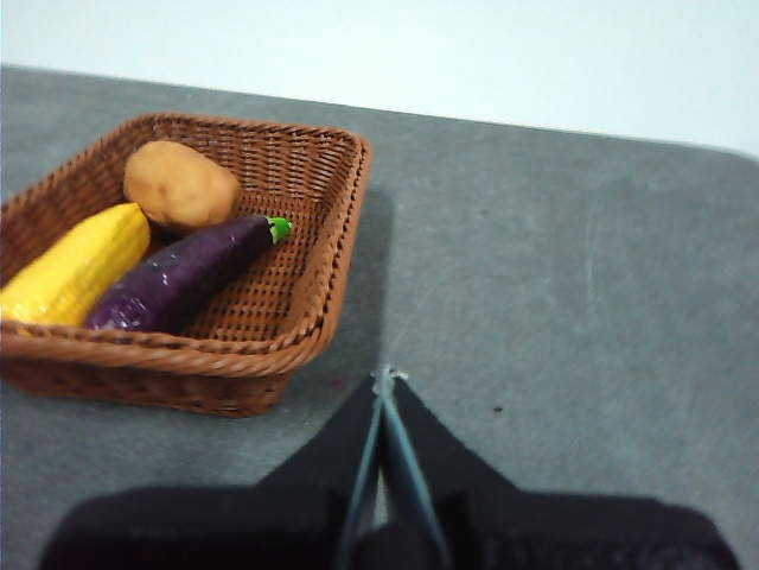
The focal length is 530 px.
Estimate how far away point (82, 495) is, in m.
0.226
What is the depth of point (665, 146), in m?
0.719
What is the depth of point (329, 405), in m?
0.282
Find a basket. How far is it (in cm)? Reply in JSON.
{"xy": [321, 286], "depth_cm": 25.7}
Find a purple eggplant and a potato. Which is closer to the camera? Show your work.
Purple eggplant: at (184, 273), depth: about 28.3 cm
Potato: at (182, 183), depth: about 33.7 cm
Depths: 28.3 < 33.7
Answer: purple eggplant
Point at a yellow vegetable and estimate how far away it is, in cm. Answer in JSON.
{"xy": [75, 265], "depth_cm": 27.2}
